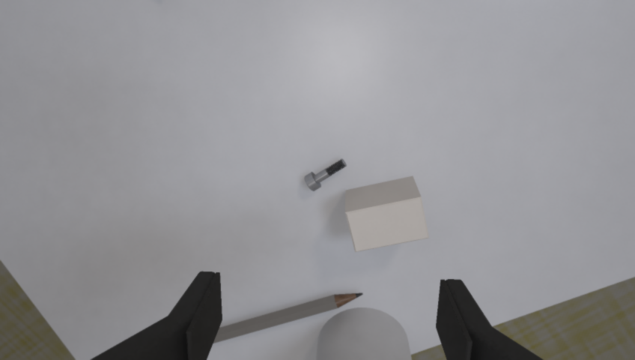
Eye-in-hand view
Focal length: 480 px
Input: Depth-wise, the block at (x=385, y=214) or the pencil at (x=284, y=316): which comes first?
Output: The block is the nearer one.
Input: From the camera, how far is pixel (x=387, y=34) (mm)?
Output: That's 279 millimeters.
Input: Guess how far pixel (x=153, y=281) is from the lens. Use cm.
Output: About 34.4 centimeters.
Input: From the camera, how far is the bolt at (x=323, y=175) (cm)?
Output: 30.1 centimeters from the camera.
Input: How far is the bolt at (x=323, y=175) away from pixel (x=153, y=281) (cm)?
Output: 14.9 centimeters
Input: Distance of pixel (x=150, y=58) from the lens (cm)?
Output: That's 29.2 centimeters.
